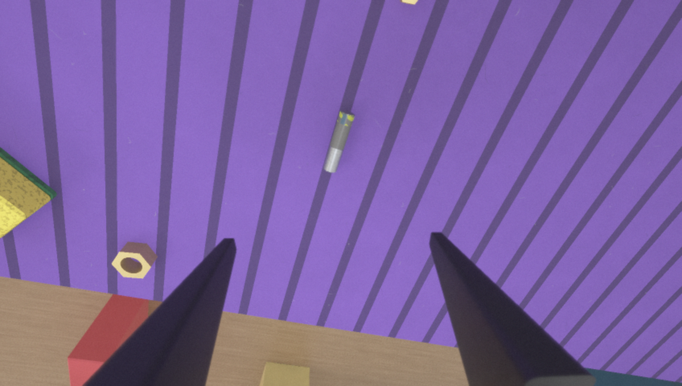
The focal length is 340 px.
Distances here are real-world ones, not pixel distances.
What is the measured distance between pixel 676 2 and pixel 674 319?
1.078 ft

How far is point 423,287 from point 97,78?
30.2 centimetres

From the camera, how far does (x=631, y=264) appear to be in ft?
1.061

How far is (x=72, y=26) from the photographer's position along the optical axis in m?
0.204

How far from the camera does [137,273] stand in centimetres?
27.7

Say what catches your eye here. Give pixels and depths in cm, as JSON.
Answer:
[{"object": "battery", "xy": [338, 141], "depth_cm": 23.7}, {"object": "nut", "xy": [131, 264], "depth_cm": 28.2}]

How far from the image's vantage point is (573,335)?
36.8cm

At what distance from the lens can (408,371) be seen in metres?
1.705

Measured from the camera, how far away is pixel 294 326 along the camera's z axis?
150.4 centimetres

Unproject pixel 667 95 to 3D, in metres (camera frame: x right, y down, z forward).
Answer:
(0.235, -0.070, 0.246)

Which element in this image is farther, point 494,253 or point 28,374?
point 28,374

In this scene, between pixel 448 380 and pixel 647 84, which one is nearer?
pixel 647 84

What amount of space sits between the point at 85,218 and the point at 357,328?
0.256 metres

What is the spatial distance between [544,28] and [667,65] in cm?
9.7

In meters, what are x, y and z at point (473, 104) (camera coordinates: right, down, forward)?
(0.093, -0.063, 0.241)

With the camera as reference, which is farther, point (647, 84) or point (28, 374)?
point (28, 374)

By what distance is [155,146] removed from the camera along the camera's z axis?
0.242 meters

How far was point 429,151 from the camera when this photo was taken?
0.840 ft
